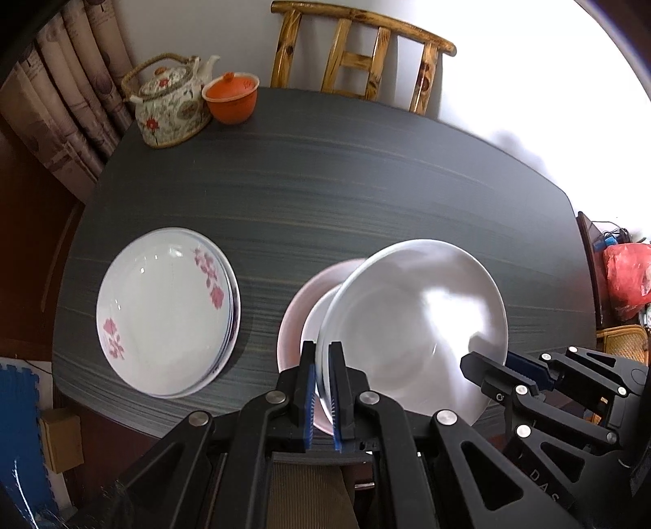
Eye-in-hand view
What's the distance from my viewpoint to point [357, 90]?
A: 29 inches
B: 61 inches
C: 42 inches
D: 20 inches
D
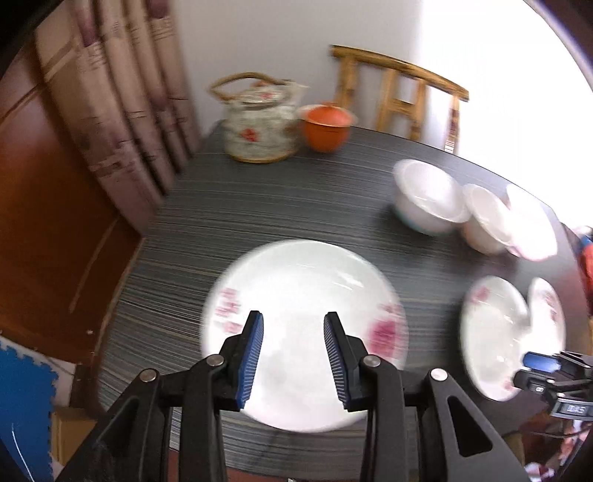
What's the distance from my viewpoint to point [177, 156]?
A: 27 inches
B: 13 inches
A
